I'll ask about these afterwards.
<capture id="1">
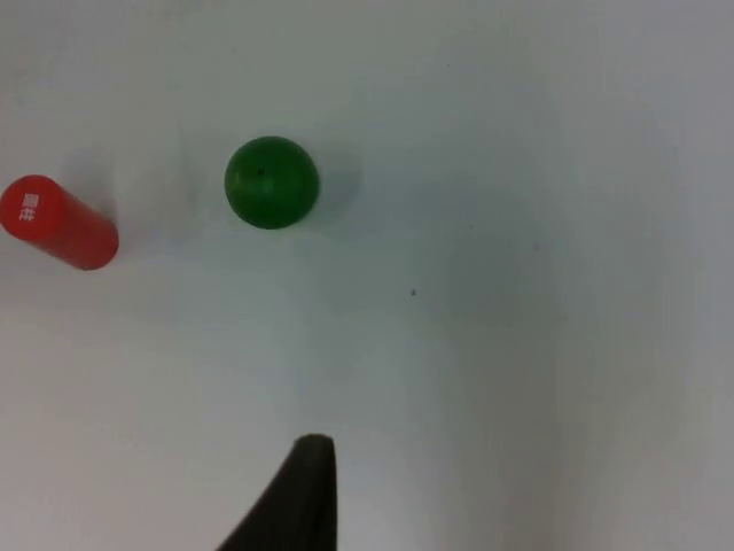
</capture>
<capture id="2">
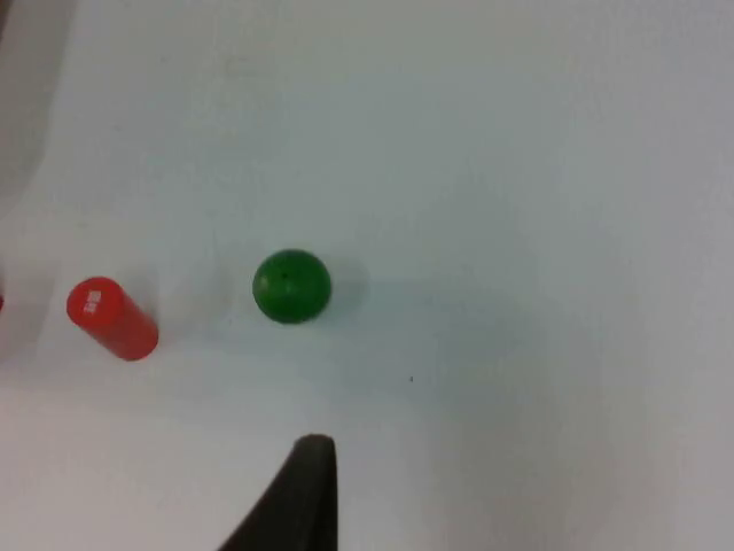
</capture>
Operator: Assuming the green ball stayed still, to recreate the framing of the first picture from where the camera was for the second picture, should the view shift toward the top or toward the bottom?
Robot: Toward the bottom
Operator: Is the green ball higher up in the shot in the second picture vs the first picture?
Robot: No
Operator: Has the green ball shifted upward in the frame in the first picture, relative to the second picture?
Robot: Yes
